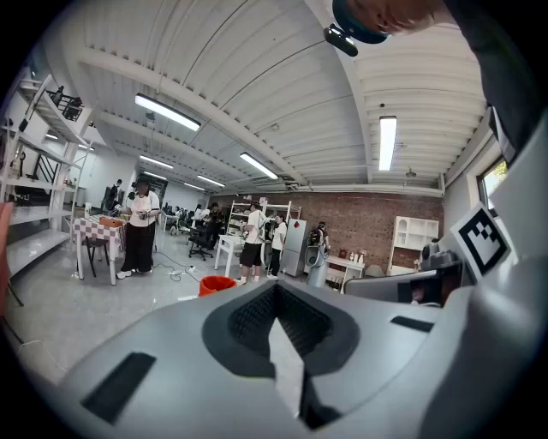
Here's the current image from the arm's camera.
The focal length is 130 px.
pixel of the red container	<217, 285>
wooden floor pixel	can't see any wooden floor
